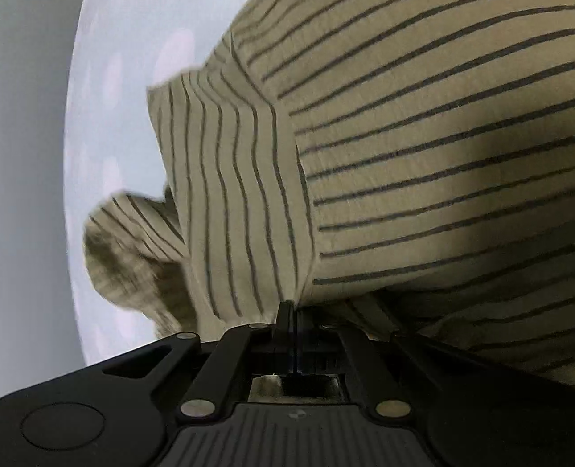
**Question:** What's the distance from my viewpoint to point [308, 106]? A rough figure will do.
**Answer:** 11 centimetres.

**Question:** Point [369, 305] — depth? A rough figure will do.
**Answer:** 10 centimetres.

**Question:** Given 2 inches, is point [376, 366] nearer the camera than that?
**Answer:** No.

